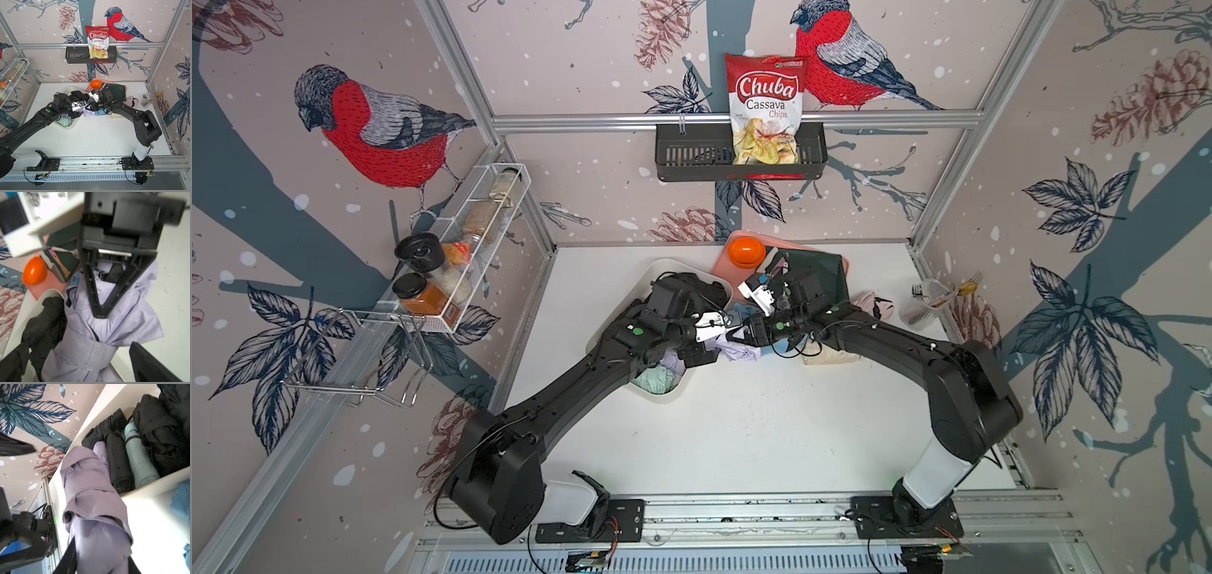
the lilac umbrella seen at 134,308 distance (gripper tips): 7 cm
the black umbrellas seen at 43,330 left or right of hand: Left
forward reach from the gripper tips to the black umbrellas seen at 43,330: 16 cm
